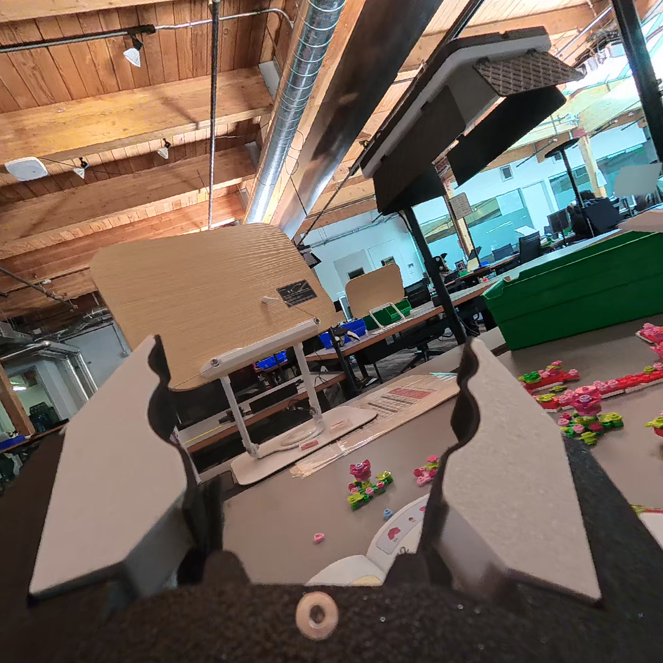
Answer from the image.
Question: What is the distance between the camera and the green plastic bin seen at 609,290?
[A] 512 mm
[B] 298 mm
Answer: [A] 512 mm

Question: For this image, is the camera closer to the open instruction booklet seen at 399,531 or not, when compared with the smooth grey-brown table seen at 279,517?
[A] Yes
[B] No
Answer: [A] Yes

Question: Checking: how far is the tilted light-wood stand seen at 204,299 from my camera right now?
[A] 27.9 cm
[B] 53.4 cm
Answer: [B] 53.4 cm

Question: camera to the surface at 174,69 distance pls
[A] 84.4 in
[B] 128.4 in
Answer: [B] 128.4 in

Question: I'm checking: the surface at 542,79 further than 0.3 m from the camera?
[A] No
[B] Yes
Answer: [B] Yes

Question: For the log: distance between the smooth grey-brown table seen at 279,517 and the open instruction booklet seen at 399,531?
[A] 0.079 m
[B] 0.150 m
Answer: [B] 0.150 m

